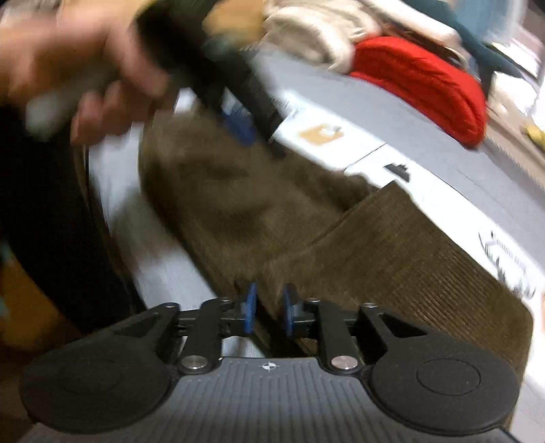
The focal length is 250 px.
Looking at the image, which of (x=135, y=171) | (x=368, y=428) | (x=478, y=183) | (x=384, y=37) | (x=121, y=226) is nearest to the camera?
(x=368, y=428)

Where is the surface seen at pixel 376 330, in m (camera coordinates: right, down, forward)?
(0.033, 0.032, 0.071)

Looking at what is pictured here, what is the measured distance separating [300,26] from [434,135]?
748 mm

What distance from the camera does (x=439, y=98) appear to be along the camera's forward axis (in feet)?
2.170

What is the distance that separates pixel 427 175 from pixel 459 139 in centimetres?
46.8

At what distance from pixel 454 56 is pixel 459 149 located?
1.396 ft

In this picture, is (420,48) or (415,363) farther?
(420,48)

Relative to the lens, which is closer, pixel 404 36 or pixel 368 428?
pixel 368 428

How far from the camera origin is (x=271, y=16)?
0.950 m

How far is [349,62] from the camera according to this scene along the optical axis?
853 mm

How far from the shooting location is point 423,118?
28.39 inches

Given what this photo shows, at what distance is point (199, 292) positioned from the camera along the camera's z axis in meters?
0.205

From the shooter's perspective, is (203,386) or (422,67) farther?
(422,67)

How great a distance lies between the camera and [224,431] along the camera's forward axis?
0.036m

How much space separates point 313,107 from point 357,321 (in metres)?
0.601

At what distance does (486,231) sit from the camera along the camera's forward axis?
1.153 ft

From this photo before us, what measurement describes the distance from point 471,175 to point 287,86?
22.55 inches

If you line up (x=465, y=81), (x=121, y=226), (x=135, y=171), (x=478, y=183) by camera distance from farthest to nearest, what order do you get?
(x=465, y=81), (x=478, y=183), (x=135, y=171), (x=121, y=226)

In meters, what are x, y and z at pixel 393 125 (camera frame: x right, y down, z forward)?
(0.328, -0.281, 0.595)

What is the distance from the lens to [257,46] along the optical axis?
111.4 cm

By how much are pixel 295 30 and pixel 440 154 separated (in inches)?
34.38

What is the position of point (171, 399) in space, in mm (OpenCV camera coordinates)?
(-21, 36, 43)

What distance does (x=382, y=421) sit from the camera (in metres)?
0.037
